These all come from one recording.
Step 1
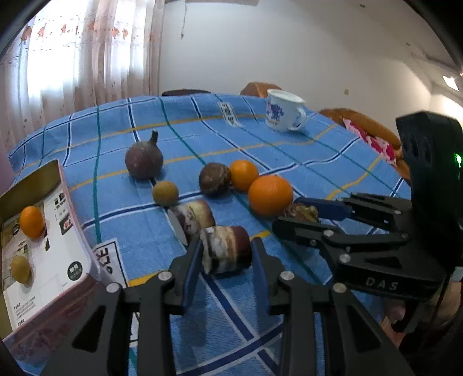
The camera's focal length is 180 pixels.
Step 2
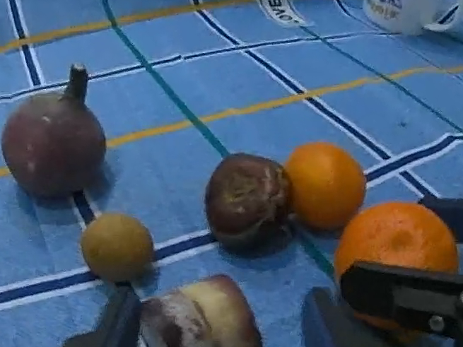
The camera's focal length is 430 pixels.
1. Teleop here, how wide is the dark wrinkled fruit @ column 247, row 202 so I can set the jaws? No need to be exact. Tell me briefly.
Maybe 0.03 m.
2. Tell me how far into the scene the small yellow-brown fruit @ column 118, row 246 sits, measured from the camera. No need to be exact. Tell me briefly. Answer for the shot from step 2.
About 0.15 m.
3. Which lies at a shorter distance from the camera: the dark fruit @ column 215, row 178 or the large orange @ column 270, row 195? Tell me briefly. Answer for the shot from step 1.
The large orange is nearer the lens.
